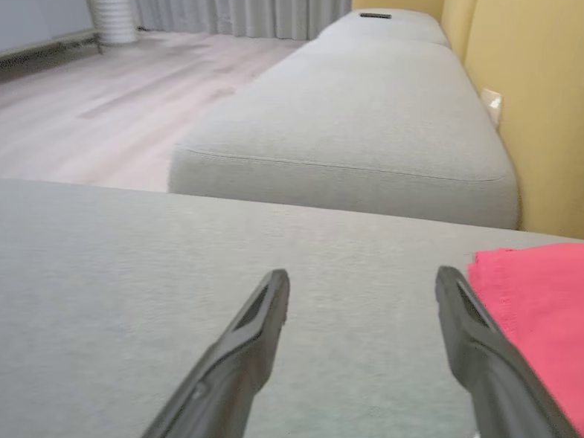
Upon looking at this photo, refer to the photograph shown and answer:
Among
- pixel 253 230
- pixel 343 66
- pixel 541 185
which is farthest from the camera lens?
pixel 343 66

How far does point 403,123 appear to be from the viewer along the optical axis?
0.597 meters

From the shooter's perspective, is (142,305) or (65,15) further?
(65,15)

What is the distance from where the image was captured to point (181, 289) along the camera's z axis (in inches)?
10.31

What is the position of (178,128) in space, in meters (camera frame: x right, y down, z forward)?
(-0.456, -0.368, 1.637)

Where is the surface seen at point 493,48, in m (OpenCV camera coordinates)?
(0.503, -0.432, 0.878)

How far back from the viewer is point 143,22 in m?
3.870

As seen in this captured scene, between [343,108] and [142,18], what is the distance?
3908 millimetres

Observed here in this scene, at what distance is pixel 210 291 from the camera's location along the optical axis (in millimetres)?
259

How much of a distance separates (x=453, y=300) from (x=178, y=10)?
167.56 inches

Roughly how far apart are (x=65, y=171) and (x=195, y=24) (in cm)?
292.7

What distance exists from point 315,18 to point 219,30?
0.913 meters

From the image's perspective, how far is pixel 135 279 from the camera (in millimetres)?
274

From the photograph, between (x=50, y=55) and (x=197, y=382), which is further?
(x=50, y=55)

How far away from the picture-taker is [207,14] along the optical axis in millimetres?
3670

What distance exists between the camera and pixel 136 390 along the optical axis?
199mm

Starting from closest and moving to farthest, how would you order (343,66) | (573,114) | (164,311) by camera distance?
(164,311), (573,114), (343,66)

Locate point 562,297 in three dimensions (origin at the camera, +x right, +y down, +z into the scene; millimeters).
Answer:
(155, 45, 185)

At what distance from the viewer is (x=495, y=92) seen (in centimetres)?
77.8

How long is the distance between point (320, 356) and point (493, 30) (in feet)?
3.421

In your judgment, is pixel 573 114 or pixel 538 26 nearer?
pixel 573 114

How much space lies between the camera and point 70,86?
218.9 cm

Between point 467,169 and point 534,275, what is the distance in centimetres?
34.4
